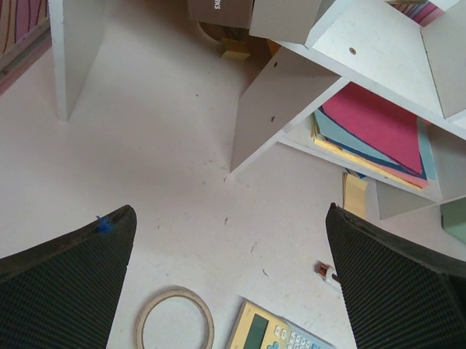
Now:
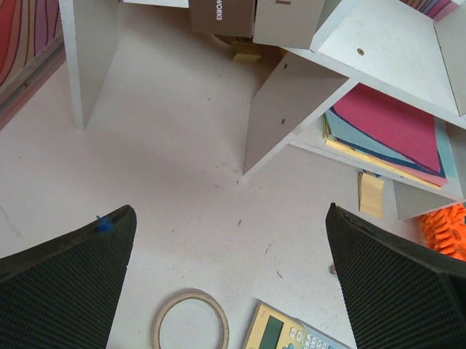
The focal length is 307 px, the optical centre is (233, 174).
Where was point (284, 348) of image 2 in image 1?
[268, 346]
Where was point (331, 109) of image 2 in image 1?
[320, 108]
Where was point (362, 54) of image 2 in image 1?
[354, 53]
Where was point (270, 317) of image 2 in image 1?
[256, 315]
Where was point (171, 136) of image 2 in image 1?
[158, 131]
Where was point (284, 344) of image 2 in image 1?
[269, 342]
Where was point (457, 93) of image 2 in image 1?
[442, 96]
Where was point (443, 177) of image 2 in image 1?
[425, 179]
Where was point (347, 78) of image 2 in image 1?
[339, 76]
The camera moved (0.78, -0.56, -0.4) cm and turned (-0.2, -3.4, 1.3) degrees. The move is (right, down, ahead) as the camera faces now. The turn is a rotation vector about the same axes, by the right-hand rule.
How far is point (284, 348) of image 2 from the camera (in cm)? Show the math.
Same point in image 1: (268, 346)
Lens distortion: small
Without the rotation = (268, 346) rotated by (0.2, 3.4, -1.3) degrees = (290, 345)
Disparity in x = 290 - 284 = 6 px, too small to triangulate
Depth: about 38.3 cm
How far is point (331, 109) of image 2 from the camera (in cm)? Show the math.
Same point in image 1: (320, 108)
Lens distortion: small
Without the rotation = (320, 108) rotated by (0.2, 3.4, -1.3) degrees = (339, 103)
Disparity in x = 339 - 331 = 8 px, too small to triangulate
Depth: about 40.6 cm
